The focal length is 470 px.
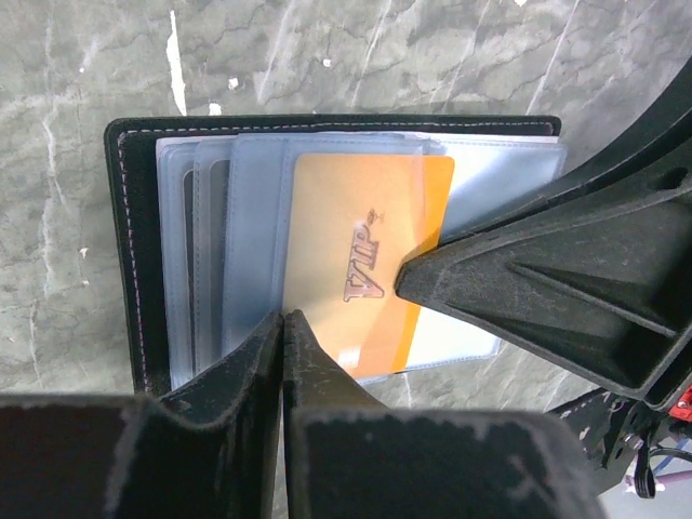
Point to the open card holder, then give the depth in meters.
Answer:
(131,250), 0.124 meters

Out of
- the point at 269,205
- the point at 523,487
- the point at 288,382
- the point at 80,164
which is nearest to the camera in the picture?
the point at 523,487

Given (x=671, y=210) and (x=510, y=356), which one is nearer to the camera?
(x=671, y=210)

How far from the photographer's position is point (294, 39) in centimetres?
12.8

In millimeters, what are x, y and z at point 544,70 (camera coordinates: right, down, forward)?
(73, -70, 181)

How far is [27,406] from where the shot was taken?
32mm

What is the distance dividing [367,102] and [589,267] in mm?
86

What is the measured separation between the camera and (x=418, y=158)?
0.15 m

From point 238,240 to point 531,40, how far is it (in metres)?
0.13

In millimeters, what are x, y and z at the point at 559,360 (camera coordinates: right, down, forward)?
(68, 33, 157)

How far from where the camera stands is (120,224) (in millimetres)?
121

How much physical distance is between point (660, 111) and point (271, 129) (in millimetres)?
122

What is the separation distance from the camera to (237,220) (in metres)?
0.13

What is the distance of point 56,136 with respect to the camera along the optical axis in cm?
10.7

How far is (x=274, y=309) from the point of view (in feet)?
0.49

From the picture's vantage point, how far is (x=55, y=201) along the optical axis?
0.368 feet

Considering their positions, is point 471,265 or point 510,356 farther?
point 510,356

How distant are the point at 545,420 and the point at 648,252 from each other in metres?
0.14

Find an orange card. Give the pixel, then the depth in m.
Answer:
(351, 237), 0.151 m
